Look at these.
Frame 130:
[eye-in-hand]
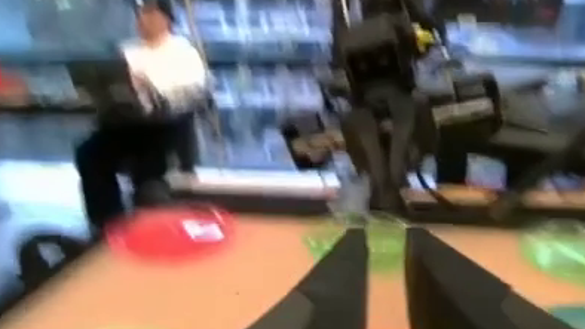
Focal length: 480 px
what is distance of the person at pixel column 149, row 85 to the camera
Approximately 7.1 ft.
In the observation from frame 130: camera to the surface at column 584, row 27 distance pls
It's about 9.9 ft away.
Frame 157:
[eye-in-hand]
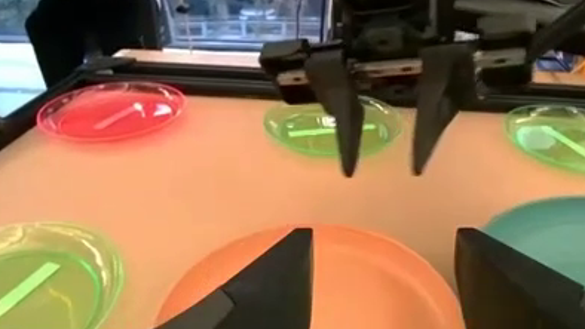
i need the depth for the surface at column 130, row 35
The surface at column 130, row 35 sits about 7.0 ft away.
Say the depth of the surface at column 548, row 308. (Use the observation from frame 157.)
About 0.2 ft.
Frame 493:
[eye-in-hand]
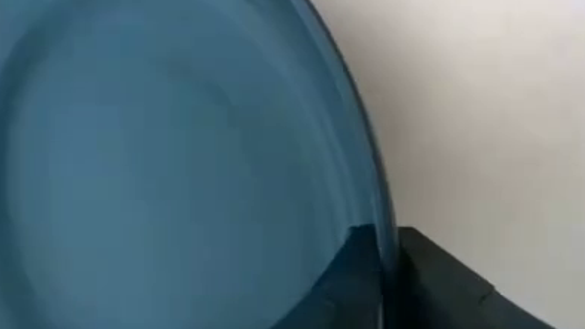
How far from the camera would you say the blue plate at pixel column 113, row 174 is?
Estimated at 0.5 ft.
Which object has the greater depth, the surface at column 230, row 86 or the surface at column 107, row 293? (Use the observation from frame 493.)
The surface at column 107, row 293.
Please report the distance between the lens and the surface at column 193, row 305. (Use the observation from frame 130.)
It's about 1.7 ft away.
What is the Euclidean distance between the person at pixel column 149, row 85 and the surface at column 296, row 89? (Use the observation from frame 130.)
Estimated: 4.6 ft.
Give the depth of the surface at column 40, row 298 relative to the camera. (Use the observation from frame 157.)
Maybe 1.1 ft.
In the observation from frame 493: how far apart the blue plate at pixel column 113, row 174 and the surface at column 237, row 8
roughly 0.2 ft
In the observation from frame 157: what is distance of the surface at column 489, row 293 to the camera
0.3 ft from the camera.
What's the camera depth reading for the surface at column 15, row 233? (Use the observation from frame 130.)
About 8.9 ft from the camera.
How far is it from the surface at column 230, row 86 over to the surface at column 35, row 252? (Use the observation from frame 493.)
It's about 0.3 ft.
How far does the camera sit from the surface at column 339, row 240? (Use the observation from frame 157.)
Approximately 1.2 ft.
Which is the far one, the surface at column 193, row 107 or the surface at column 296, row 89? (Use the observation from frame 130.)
That would be the surface at column 296, row 89.
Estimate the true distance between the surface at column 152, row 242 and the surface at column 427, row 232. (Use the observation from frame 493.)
Around 0.3 ft.
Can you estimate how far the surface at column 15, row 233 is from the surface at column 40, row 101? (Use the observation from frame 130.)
Just about 3.2 ft.
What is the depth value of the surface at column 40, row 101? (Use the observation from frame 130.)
About 7.0 ft.
